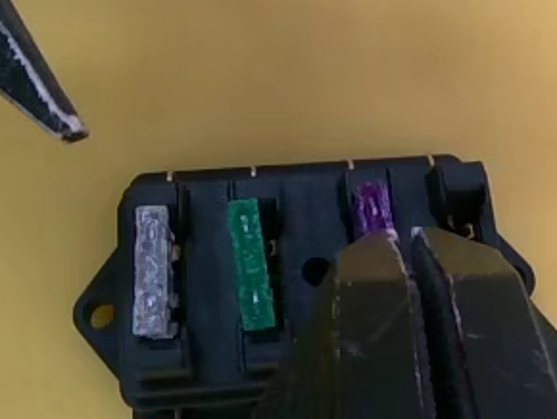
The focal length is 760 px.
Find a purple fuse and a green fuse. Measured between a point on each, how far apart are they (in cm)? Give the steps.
Purple fuse: at (371, 200), depth ≈ 13.8 cm
Green fuse: at (256, 302), depth ≈ 12.9 cm
Offset in the image plane ≈ 2.6 cm
Depth offset = 13.8 - 12.9 = 0.9 cm
Total distance = √(offset in the image plane² + depth offset²) = √(2.6² + 0.9²) = 2.8 cm
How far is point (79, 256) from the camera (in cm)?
14.3
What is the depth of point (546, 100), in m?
0.160
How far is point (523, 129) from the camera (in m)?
0.157
